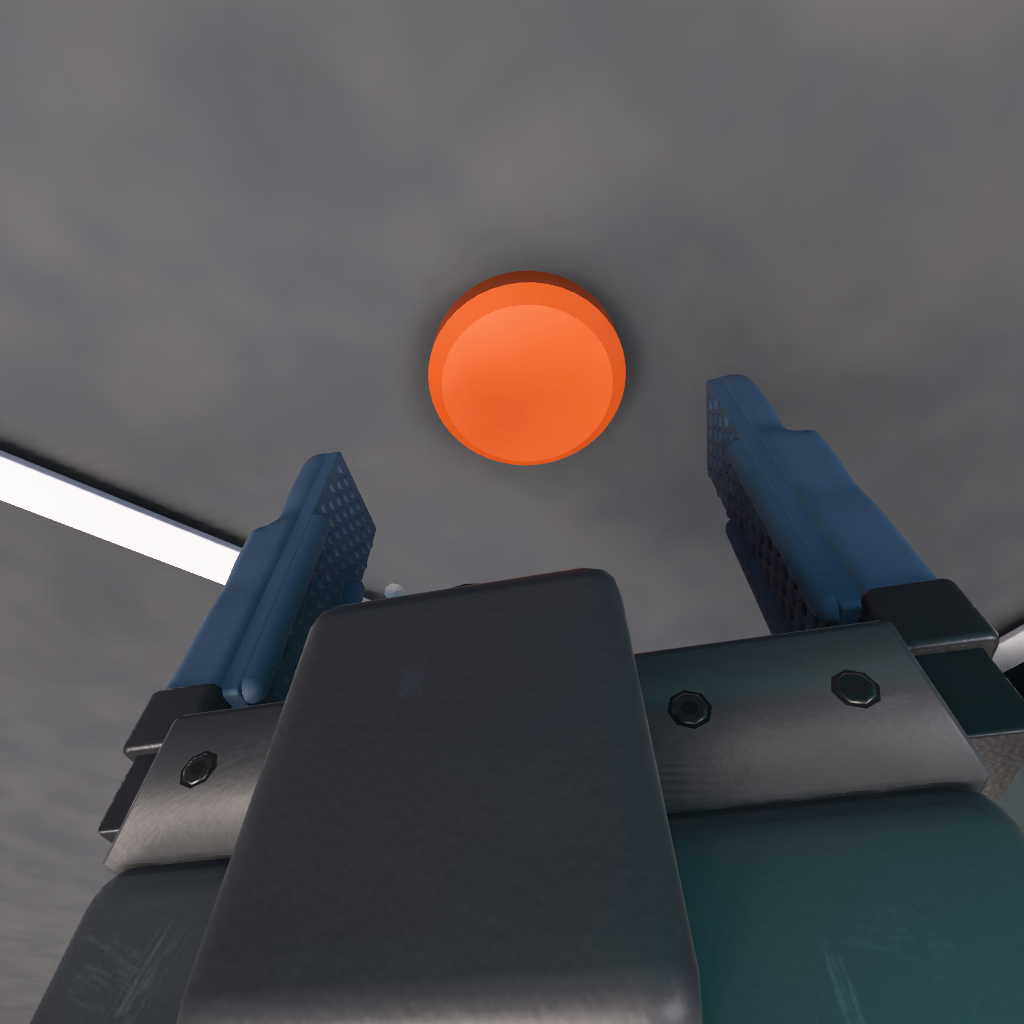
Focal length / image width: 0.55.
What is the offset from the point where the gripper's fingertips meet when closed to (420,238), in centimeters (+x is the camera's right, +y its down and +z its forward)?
(-3.4, -7.5, 3.3)

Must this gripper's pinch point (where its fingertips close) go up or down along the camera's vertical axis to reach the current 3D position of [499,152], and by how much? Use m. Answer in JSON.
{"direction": "up", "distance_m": 0.094}

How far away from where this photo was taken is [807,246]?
192mm

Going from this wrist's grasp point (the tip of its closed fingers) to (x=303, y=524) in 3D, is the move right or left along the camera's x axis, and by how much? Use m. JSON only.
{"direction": "left", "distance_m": 0.051}

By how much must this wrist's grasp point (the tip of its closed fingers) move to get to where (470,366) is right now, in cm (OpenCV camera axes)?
(-1.8, -3.6, 4.1)

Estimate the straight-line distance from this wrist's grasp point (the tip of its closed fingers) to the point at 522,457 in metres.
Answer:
0.064

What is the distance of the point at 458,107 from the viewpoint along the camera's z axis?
6.63 inches

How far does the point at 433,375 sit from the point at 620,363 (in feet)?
0.213

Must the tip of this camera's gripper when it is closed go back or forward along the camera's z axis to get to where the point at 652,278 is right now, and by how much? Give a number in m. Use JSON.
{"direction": "forward", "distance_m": 0.040}

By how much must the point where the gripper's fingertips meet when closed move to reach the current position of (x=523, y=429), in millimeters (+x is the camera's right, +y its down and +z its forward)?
(0, -16, 56)

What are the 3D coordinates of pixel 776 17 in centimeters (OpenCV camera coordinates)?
(7.1, -13.2, 15.6)

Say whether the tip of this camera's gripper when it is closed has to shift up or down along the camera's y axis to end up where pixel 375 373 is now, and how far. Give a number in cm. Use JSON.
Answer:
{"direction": "up", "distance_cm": 3.8}

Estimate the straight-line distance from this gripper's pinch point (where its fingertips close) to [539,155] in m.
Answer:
0.095

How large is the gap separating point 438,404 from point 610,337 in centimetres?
6.4

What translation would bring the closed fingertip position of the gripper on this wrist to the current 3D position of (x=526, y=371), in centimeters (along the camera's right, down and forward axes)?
(0.1, -3.4, 4.2)

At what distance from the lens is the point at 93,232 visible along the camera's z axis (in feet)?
0.620

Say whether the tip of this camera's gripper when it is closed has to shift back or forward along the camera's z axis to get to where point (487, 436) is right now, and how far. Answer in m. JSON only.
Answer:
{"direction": "forward", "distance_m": 0.058}

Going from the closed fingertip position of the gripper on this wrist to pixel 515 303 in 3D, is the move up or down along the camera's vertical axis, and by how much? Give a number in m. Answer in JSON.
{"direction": "up", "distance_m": 0.052}

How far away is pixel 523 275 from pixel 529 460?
0.065 meters

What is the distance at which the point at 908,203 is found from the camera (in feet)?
0.603
